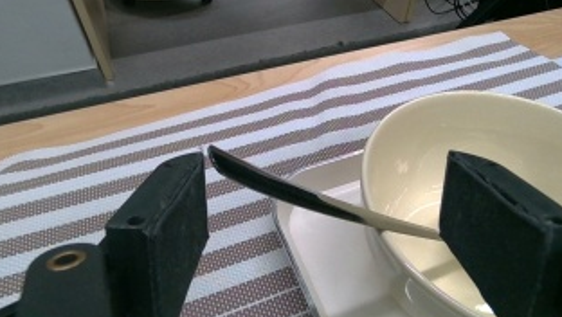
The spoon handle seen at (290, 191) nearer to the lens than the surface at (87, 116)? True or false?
True.
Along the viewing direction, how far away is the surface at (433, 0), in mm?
About 1594 millimetres.
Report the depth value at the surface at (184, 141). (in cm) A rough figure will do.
About 26 centimetres.
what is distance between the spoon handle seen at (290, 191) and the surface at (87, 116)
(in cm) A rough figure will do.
About 27 centimetres.
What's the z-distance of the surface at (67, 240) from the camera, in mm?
About 212 millimetres.
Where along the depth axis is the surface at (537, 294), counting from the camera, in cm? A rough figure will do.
About 7 centimetres.
